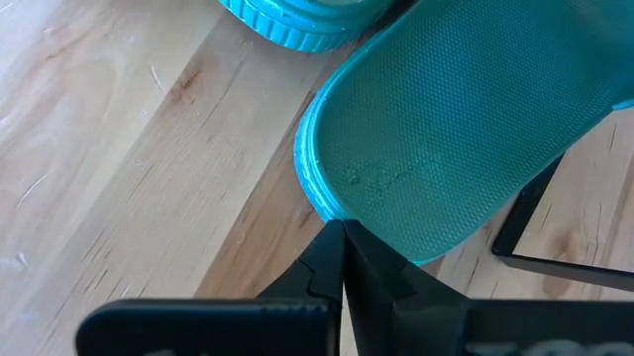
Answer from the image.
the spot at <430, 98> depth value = 5.3 inches
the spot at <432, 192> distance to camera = 5.1 inches
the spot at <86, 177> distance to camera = 4.1 inches
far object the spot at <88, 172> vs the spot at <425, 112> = the spot at <425, 112>
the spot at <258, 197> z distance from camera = 4.7 inches
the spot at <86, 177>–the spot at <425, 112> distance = 5.0 inches
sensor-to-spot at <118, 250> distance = 4.2 inches
